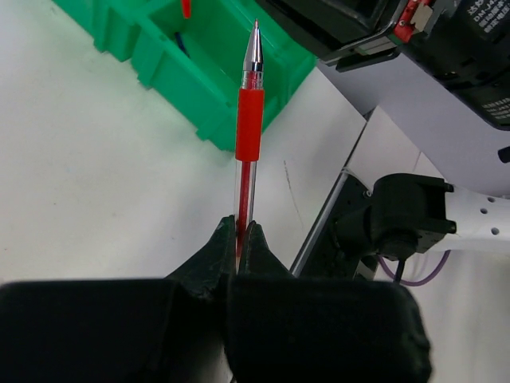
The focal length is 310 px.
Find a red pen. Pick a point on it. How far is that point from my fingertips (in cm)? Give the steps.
Where the fingertips would meet: at (242, 229), depth ≈ 14.9 cm
Red pen: at (250, 107), depth ≈ 12.3 cm
Forward = object depth − fingertip depth = 12.3 − 14.9 = -2.6 cm
Right of the fingertips ≈ 0.4 cm
Down from the fingertips ≈ -5.1 cm
Total distance = √(forward² + right² + down²) = √((-2.6)² + 0.4² + (-5.1)²) = 5.7 cm
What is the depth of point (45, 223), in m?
0.276
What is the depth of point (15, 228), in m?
0.263
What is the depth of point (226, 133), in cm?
36.0
